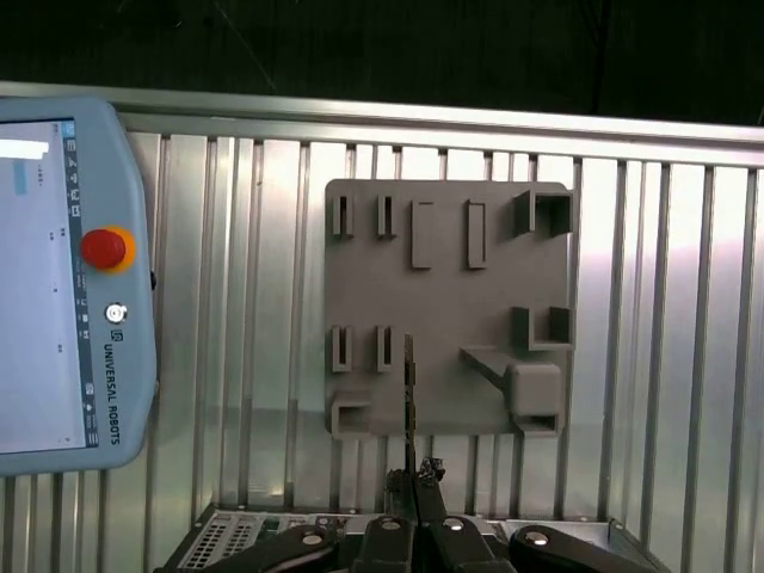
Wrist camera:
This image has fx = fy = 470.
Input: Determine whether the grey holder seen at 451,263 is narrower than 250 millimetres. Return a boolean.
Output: True
